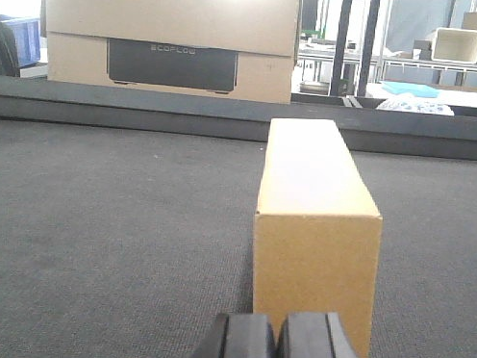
From the image, the width of the dark panel is estimated at 7.8 cm.
The distance of the package from the dark panel is about 81.6 cm.
The depth of the package is 20.9 cm.
